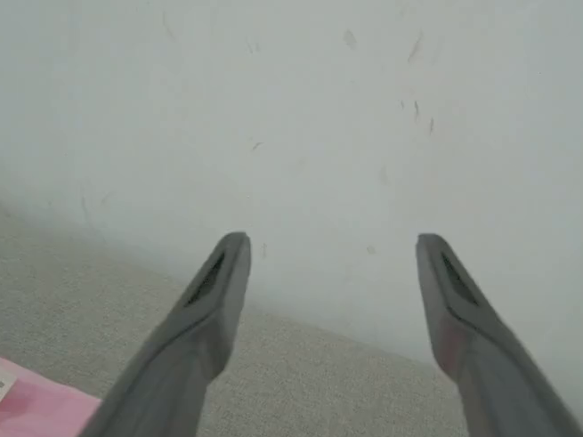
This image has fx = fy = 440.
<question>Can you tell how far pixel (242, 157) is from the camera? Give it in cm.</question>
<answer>51.1 centimeters</answer>
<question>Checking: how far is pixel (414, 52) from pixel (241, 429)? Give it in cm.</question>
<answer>34.8 centimeters</answer>
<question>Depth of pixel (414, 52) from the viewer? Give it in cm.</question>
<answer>40.5 centimeters</answer>
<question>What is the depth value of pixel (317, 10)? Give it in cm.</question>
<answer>42.9 centimeters</answer>
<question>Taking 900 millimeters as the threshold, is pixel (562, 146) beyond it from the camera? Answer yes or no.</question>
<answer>no</answer>
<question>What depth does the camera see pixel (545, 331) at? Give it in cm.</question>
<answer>42.8 centimeters</answer>
